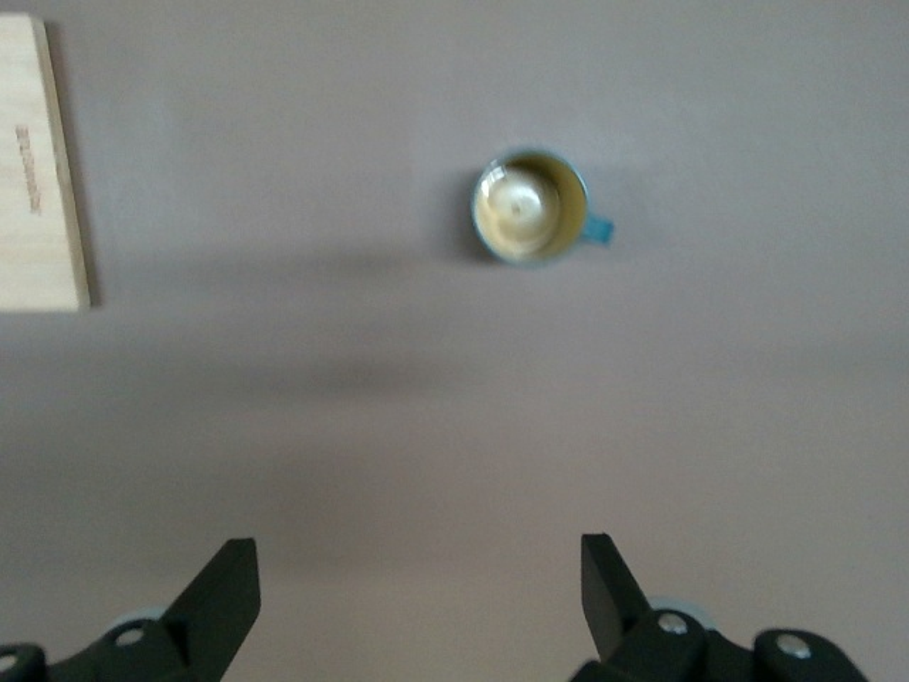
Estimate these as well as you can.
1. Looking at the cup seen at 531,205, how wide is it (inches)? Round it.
4
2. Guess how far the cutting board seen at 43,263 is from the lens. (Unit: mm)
481
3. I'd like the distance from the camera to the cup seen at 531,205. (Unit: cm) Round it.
47
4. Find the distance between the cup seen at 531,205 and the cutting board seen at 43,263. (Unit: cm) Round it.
43
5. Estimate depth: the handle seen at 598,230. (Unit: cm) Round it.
46
